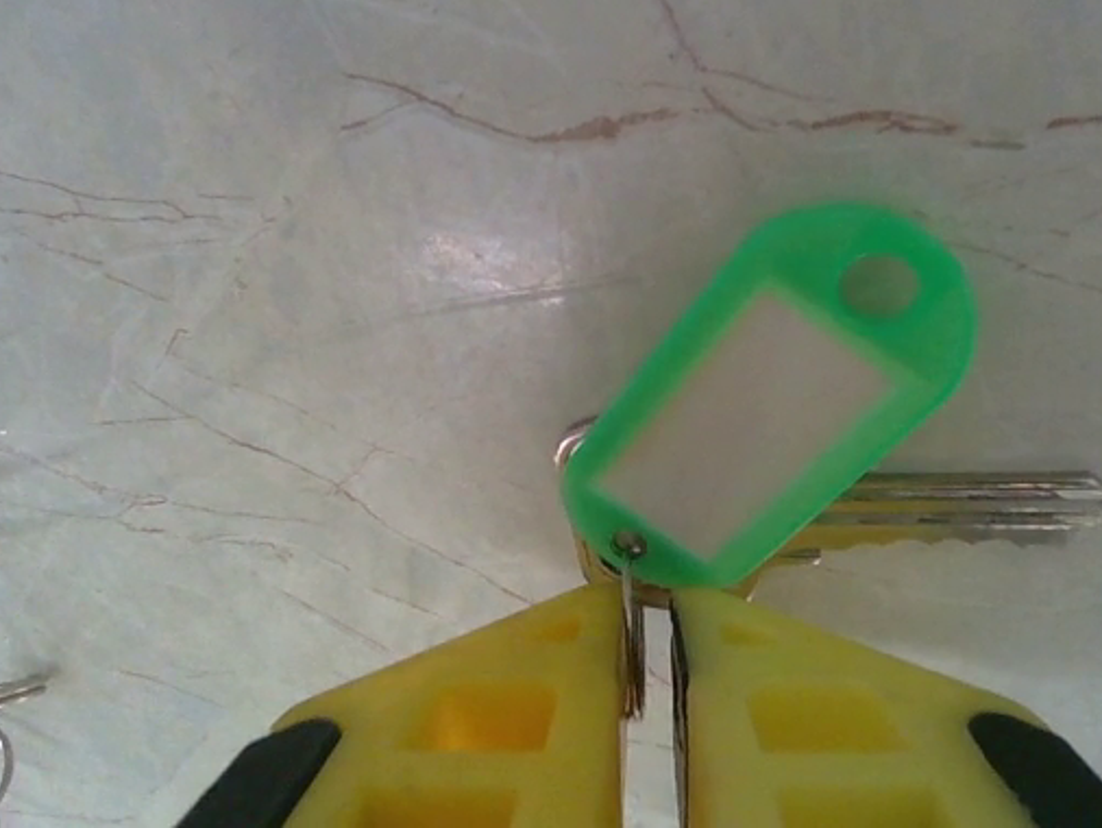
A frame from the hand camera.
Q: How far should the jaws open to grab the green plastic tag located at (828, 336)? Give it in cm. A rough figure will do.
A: 2 cm
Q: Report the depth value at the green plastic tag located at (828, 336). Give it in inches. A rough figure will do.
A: 3 in
